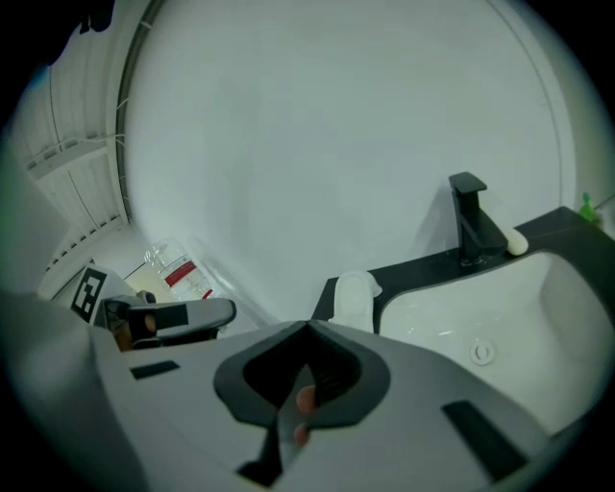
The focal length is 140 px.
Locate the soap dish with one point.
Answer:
[353,298]

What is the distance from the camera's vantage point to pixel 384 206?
0.286m

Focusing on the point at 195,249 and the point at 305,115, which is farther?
the point at 195,249

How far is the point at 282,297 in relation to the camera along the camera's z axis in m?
0.636

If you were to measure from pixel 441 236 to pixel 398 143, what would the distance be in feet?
0.735

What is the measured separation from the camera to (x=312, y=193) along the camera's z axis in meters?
0.334

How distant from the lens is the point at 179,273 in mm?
605

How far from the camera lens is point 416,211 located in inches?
10.38

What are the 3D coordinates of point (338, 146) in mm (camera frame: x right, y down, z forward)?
(61, -201, 258)

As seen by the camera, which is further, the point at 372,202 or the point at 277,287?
the point at 277,287

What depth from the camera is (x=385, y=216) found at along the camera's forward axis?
0.298 metres

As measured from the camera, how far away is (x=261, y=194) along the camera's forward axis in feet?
1.273

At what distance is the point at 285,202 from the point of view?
0.373m

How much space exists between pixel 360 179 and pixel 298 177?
143mm

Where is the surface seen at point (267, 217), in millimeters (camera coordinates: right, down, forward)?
(-124, -84, 425)

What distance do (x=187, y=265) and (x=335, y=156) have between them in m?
0.874

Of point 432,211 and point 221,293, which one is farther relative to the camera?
point 221,293

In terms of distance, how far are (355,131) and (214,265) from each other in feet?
2.916
